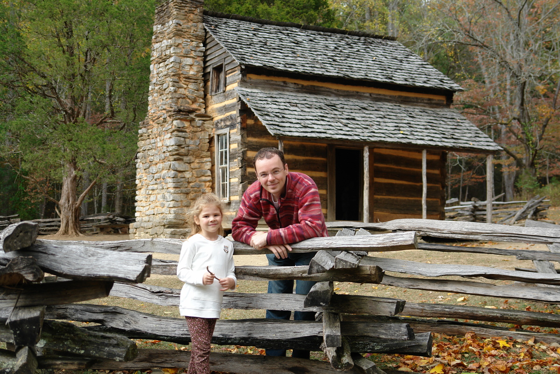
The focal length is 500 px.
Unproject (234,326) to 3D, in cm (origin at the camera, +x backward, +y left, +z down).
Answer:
(-429, 39, 118)

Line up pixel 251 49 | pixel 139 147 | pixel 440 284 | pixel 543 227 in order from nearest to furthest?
pixel 440 284
pixel 543 227
pixel 251 49
pixel 139 147

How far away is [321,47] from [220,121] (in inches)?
160

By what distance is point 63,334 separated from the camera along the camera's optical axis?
3691mm

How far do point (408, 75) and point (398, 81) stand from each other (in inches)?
35.1

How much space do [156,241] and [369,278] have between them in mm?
1835

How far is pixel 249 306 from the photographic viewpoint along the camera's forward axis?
4.30 m

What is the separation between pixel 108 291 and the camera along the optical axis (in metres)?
3.53

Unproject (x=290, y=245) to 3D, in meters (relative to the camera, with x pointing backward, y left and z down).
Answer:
(-3.98, -0.09, 0.46)

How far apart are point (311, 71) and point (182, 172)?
14.7 ft

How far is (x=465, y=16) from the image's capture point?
2553 cm

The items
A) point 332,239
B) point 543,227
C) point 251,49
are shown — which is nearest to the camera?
point 332,239

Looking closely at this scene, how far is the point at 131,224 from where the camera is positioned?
1584cm

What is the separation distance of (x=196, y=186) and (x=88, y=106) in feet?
33.5

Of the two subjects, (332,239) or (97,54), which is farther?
(97,54)

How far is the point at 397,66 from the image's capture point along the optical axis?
1544 centimetres

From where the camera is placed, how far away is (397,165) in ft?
46.7

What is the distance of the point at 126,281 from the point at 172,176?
11.0 m

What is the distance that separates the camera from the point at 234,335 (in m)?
4.26

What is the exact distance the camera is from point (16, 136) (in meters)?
19.2

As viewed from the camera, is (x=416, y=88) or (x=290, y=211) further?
(x=416, y=88)

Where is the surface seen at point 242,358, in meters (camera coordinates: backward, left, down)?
(-4.28, 0.31, 1.45)

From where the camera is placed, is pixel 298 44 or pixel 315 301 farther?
pixel 298 44
